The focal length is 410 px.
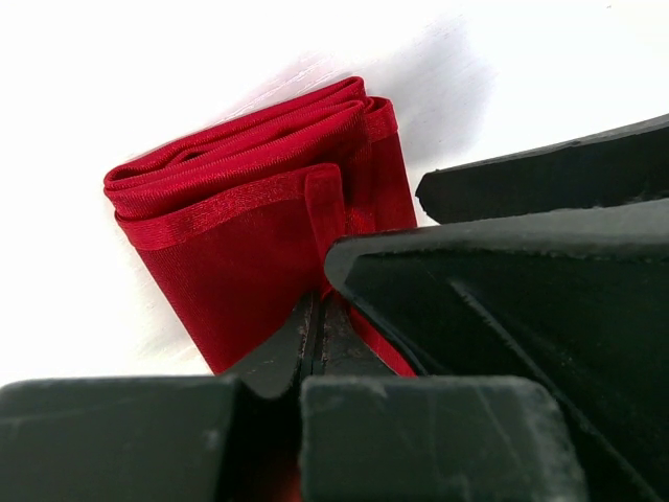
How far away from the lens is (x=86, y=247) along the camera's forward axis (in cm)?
11.6

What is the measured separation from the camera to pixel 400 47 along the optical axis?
0.438ft

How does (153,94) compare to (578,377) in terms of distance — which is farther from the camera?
(153,94)

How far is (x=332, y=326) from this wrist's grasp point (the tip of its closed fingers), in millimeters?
43

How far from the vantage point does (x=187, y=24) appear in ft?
0.342

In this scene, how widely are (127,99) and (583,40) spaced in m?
0.178

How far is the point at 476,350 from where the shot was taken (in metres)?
0.078

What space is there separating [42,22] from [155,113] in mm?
29

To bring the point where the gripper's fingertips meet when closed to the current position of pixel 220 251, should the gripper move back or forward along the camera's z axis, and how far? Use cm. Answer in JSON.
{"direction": "back", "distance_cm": 3.3}

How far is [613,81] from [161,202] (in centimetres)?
20.5

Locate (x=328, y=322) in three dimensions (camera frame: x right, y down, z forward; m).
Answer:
(-0.002, 0.018, 0.112)

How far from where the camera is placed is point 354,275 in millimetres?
93

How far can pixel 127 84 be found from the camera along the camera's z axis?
0.104m

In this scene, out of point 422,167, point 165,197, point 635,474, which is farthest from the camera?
point 422,167

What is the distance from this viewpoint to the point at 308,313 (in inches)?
4.71

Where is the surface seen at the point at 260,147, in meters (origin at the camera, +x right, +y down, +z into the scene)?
(-0.021, -0.029, 0.111)

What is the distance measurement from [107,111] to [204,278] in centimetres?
5.1

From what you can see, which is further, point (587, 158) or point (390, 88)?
point (390, 88)

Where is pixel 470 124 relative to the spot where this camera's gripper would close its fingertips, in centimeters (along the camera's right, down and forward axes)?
(5.9, -6.9, 1.2)

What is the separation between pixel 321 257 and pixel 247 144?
0.042 meters

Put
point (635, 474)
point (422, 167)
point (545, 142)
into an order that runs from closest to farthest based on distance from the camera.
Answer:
point (635, 474), point (422, 167), point (545, 142)

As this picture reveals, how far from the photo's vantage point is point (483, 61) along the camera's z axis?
0.151 m

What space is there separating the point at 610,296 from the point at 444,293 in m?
0.027

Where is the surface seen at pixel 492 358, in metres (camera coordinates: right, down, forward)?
(0.029, 0.019, 0.076)

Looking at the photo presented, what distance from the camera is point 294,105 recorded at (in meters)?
0.120

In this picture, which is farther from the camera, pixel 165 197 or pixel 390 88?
pixel 390 88

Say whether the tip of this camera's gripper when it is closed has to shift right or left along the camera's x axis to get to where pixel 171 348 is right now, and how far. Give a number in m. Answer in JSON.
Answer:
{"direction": "left", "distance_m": 0.053}
